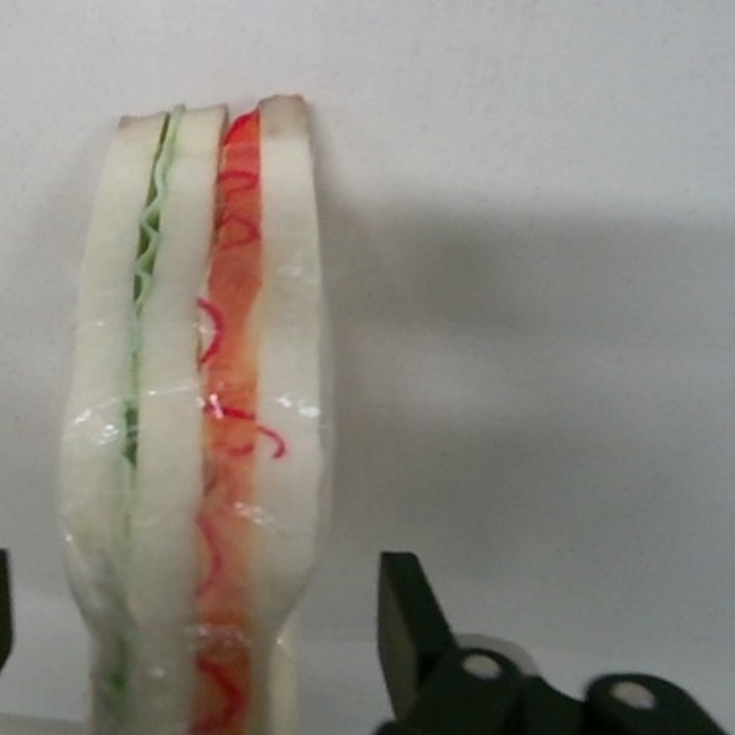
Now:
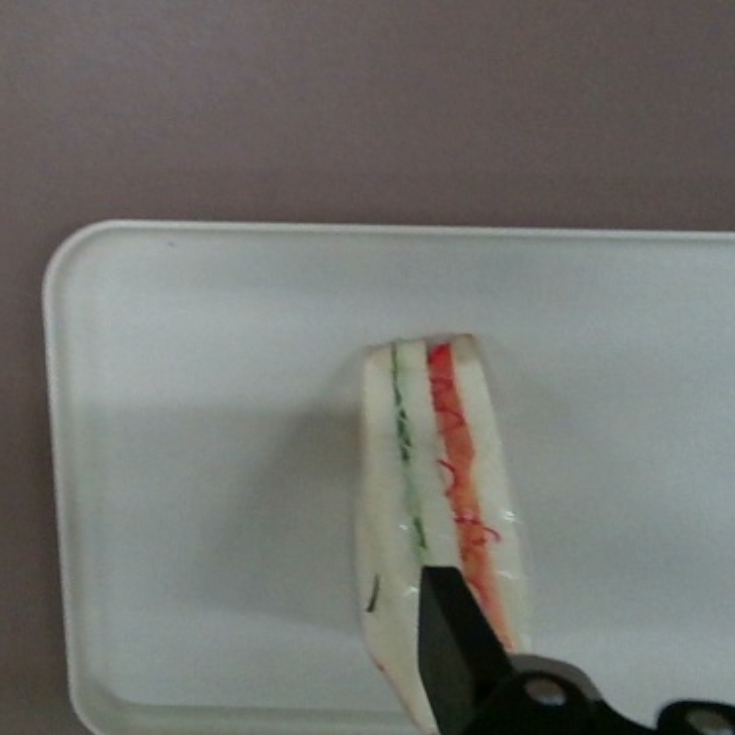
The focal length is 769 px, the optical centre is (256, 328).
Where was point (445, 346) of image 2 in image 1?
[253, 116]
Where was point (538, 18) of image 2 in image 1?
out of view
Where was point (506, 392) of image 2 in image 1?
[368, 215]
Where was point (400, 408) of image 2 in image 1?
[150, 214]
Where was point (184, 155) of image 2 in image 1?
out of view
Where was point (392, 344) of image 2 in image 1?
[166, 114]
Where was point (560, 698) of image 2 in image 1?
on the gripper
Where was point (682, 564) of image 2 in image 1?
[657, 538]
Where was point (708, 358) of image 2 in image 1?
[731, 173]
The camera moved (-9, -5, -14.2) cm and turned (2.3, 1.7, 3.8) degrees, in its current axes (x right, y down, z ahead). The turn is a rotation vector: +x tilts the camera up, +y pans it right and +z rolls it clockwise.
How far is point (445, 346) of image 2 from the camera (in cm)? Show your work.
In image 1: (253, 116)
Lens distortion: small
With the camera's turn undone = (253, 116) rotated by (-2.3, -1.7, -3.8) degrees = (217, 150)
Parallax in x = 217 − 445 = -228 px
Pixels from centre = 217 − 256 = -39 px
Depth = (focal length × move right − pixels from centre × move ahead) / parallax = (769 × (-9) − (-39) × (-14.2)) / (-228) = (-6921 − 553.8) / (-228) = -7474.8 / (-228) = 32.8 cm
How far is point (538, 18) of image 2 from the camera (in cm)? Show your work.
In image 1: out of view, so can't triangulate
Estimated depth ≈ 29.7 cm
